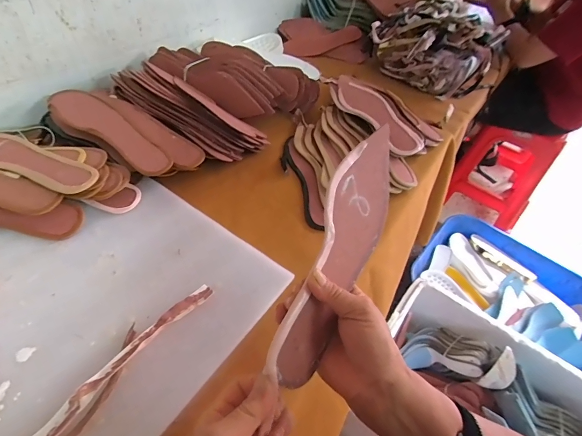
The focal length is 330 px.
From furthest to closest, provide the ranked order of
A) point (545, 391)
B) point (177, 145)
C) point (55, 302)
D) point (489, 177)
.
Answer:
point (489, 177), point (545, 391), point (177, 145), point (55, 302)

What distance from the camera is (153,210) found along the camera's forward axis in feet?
1.509

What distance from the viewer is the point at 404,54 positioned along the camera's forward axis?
2.729 feet

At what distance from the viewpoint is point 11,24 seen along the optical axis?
0.478 meters

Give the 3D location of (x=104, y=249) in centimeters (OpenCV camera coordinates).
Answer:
(-23.7, 4.0, 41.5)

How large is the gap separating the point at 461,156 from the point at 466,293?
70.5 centimetres

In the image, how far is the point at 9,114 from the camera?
535 mm

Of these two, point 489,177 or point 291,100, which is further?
point 489,177

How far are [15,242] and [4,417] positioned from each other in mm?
206

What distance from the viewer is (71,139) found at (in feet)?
1.701

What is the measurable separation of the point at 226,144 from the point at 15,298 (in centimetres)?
34.3

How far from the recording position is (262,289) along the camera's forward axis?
399 millimetres

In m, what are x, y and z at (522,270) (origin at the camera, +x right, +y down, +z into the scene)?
(0.845, 0.191, 1.187)

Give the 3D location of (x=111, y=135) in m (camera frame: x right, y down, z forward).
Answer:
(-0.276, -0.127, 0.501)

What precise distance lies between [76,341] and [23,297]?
0.299 ft

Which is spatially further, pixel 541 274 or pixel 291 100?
pixel 541 274

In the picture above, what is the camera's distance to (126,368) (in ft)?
1.062

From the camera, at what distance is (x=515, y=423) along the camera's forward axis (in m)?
0.746

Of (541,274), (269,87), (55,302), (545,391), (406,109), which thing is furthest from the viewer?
(541,274)

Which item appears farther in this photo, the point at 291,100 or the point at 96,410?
the point at 291,100

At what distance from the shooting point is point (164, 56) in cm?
65.7

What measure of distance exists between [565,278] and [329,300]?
128.1 centimetres

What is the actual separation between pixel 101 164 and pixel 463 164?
4.802 feet
